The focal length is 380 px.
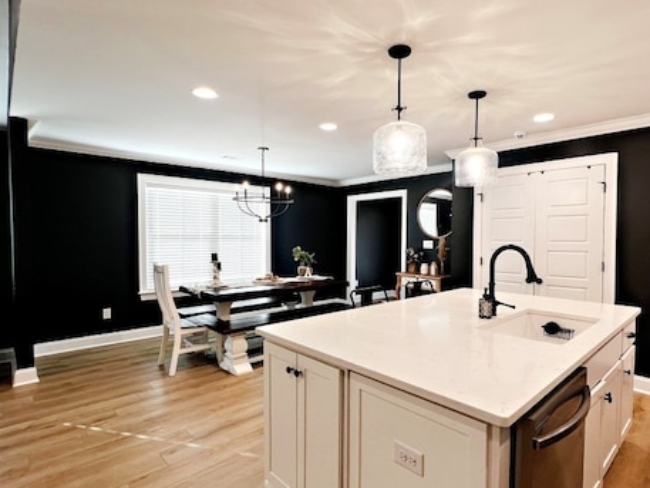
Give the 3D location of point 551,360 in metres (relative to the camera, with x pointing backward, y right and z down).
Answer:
(-1.36, 0.84, 0.43)

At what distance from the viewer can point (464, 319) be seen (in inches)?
82.3

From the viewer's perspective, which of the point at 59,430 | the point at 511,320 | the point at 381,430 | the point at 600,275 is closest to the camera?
the point at 381,430

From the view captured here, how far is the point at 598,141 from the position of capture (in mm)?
3336

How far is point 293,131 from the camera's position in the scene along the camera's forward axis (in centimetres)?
370

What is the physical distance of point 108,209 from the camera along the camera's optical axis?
15.8 ft

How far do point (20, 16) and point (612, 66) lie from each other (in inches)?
121

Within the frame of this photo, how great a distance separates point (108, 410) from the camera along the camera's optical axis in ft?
10.0

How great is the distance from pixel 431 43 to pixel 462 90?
72cm

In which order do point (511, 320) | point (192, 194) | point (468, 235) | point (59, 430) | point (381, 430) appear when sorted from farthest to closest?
point (192, 194)
point (468, 235)
point (59, 430)
point (511, 320)
point (381, 430)

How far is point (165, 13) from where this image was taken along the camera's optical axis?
180 cm

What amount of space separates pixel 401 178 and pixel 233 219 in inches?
104

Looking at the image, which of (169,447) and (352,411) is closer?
(352,411)

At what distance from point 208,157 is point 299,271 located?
1857 mm

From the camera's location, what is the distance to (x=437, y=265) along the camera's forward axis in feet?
17.4

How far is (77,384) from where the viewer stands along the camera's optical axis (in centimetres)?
356

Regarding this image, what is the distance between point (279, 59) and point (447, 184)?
3740 mm

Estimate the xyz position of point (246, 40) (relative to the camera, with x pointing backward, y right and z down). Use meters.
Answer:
(-2.00, -0.39, -1.03)

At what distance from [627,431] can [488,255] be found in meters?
1.98

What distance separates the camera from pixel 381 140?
6.74 feet

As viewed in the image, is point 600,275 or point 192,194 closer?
point 600,275

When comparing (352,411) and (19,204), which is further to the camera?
(19,204)

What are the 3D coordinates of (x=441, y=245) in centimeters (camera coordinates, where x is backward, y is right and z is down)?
(-542, 170, 2)
